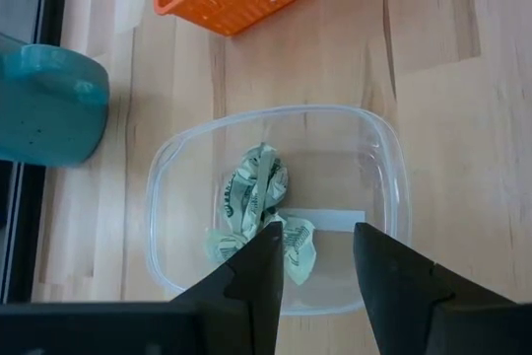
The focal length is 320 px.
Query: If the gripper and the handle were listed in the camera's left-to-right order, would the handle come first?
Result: yes
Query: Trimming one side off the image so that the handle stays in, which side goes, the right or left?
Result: right
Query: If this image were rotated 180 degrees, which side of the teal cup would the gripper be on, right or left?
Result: left
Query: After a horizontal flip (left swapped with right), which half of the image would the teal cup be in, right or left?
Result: right
